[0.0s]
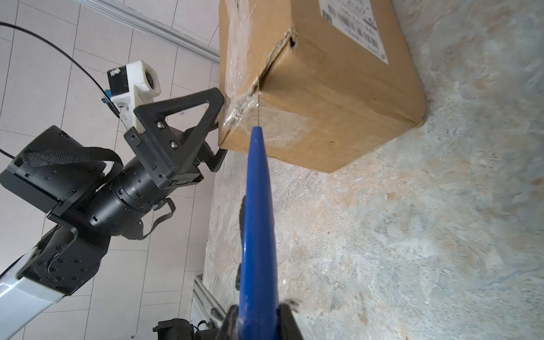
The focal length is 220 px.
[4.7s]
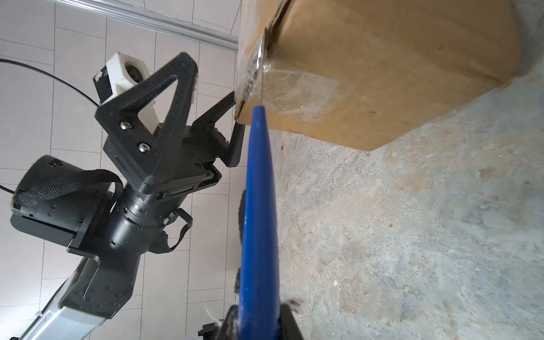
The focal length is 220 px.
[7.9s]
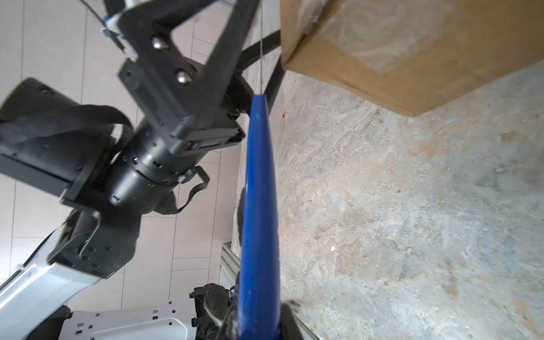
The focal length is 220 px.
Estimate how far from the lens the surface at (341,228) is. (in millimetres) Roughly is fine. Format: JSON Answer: {"result_mm": 307}
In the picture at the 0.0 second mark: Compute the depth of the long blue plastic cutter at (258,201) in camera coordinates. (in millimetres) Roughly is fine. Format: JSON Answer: {"result_mm": 91}
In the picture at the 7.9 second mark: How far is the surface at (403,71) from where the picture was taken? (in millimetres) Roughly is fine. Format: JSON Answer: {"result_mm": 176}
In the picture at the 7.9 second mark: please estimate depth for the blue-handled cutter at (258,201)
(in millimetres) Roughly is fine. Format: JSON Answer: {"result_mm": 90}
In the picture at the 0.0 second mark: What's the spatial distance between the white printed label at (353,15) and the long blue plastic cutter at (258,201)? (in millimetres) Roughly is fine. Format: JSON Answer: {"result_mm": 185}
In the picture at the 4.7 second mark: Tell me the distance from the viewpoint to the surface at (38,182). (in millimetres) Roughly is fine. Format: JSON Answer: {"result_mm": 174}
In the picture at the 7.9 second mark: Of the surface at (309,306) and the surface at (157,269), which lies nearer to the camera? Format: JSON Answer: {"result": "surface at (309,306)"}
